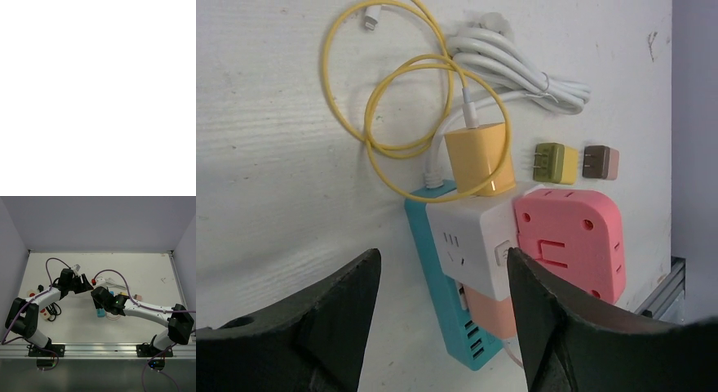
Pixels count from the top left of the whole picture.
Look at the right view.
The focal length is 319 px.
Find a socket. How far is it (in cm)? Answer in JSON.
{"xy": [461, 240], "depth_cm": 19.1}
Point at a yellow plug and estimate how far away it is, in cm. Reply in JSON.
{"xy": [479, 160], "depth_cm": 18.9}
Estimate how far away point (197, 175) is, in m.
0.16
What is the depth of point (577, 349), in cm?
6.8
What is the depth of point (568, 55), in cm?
35.5
